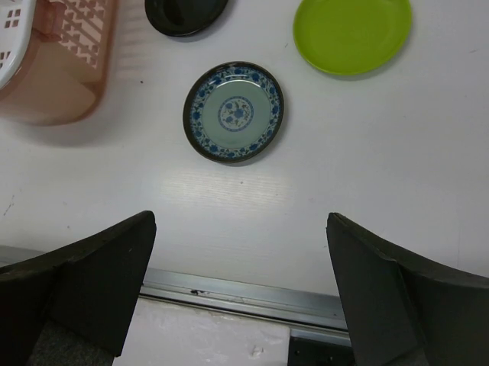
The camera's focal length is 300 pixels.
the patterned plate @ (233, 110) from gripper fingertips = 31 cm
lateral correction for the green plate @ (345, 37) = Right 13 cm
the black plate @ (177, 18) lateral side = Left
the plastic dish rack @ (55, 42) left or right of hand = Left
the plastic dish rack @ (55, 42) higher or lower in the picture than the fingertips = Higher
